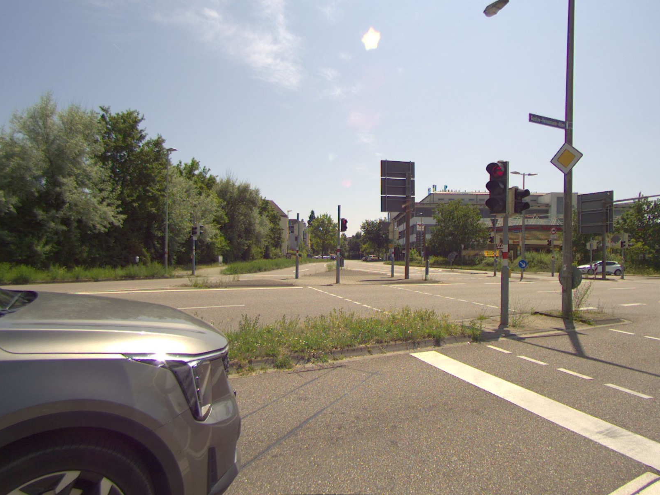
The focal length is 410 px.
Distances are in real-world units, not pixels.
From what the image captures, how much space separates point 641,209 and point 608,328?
180 ft

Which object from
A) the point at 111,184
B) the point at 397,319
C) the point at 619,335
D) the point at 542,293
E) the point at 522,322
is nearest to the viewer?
the point at 397,319

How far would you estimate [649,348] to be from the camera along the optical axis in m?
6.81

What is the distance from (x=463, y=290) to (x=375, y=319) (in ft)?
29.5

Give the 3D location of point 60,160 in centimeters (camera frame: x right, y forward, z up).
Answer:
(-1386, 2091, 432)

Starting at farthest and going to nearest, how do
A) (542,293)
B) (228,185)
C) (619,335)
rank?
(228,185) → (542,293) → (619,335)

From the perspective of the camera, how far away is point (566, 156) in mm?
10304

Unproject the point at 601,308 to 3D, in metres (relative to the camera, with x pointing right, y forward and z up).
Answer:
(7.71, 11.54, -1.66)

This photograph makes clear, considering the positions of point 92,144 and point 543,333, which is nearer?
point 543,333

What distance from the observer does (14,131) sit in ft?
67.2

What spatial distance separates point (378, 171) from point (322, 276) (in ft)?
23.4

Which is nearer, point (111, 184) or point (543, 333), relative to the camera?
point (543, 333)

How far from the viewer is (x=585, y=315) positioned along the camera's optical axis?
9577 mm

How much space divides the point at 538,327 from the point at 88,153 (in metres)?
23.8

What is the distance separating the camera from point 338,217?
19.1 metres

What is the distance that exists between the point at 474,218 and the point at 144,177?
154 ft

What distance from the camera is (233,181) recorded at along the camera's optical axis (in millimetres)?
44342

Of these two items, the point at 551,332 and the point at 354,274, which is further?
the point at 354,274

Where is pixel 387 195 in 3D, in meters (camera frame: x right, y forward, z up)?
(3.44, 24.12, 2.98)

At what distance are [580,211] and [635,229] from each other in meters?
25.6

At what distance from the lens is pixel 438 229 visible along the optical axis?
2266 inches

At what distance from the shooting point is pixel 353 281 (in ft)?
59.8

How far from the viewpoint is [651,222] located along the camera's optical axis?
163 ft
